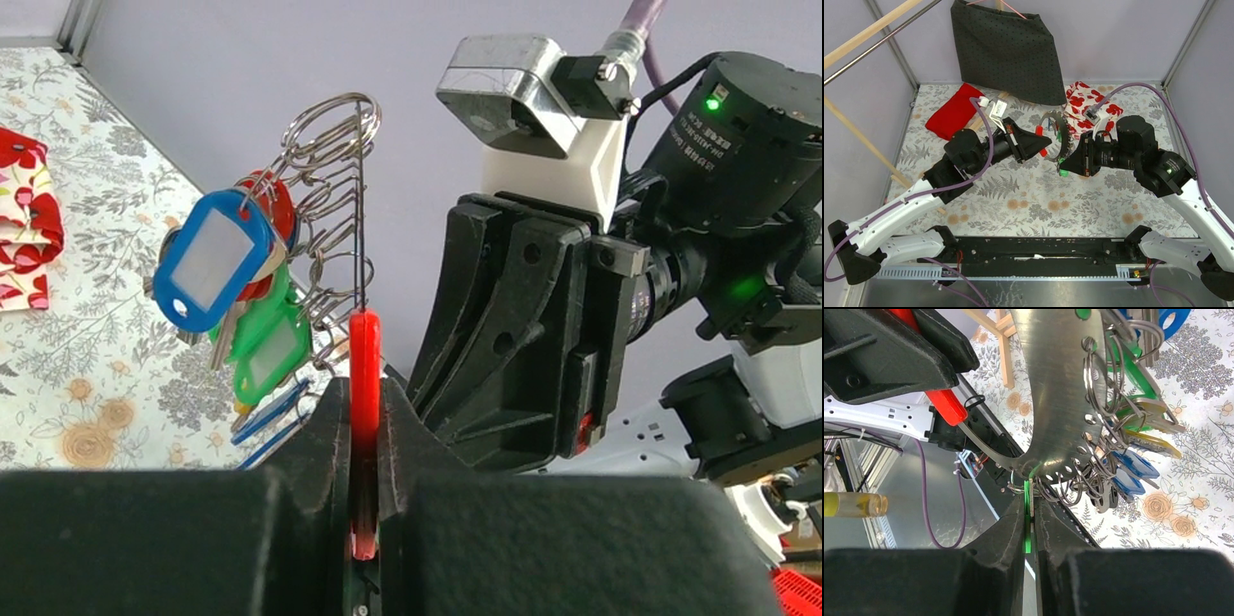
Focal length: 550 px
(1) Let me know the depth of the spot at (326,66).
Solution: Maybe 28.0 in.
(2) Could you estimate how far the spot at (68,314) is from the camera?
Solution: Approximately 20.2 in.
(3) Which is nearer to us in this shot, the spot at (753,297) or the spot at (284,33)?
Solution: Closer: the spot at (753,297)
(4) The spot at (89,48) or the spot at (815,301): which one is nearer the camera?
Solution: Closer: the spot at (815,301)
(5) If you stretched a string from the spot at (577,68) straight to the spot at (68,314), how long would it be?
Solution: 20.4 in
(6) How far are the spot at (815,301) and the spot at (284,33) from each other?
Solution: Looks like 26.1 in.
